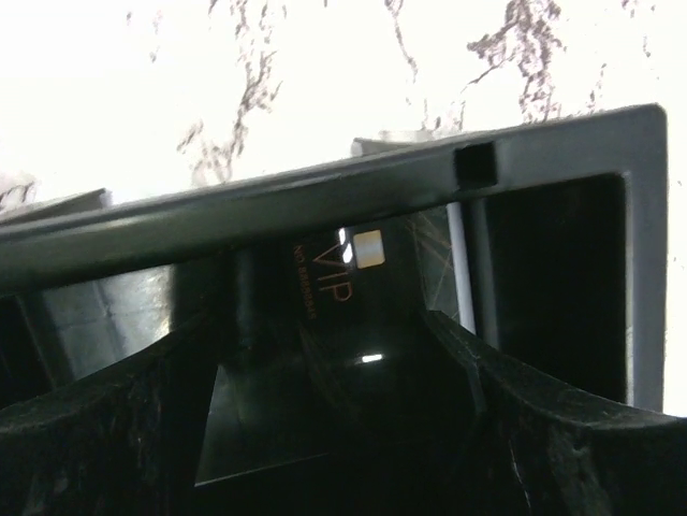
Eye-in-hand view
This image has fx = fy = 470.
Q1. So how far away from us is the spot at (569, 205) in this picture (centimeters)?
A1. ~9.7 cm.

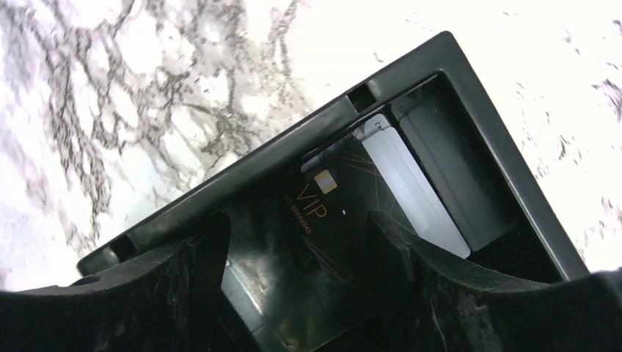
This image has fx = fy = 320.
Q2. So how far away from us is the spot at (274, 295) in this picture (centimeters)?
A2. ~16.6 cm.

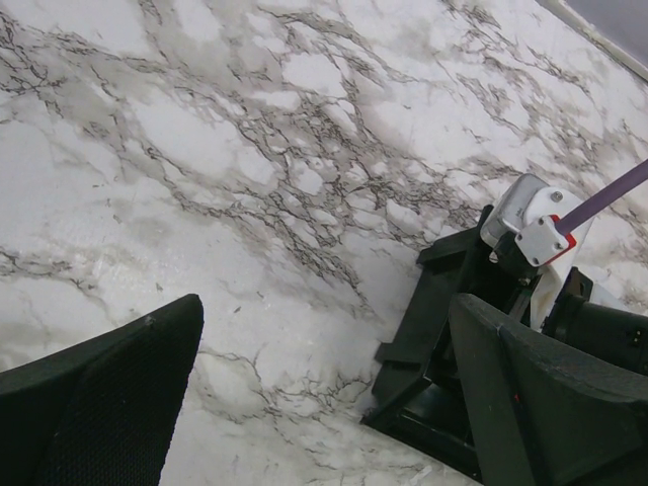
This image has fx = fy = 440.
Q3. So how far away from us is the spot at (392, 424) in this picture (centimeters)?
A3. ~30.3 cm.

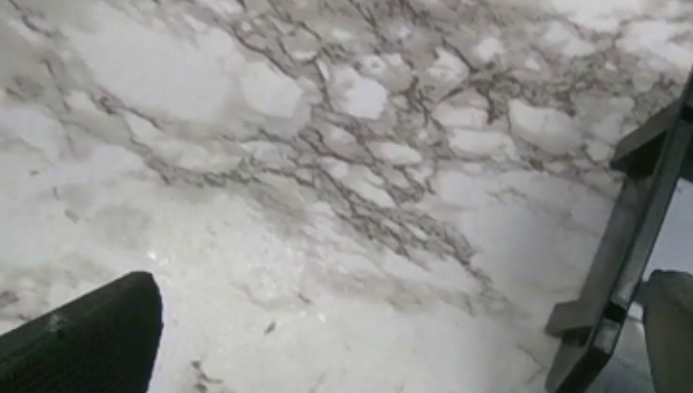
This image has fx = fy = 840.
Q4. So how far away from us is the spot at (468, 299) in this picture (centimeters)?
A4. ~39.1 cm.

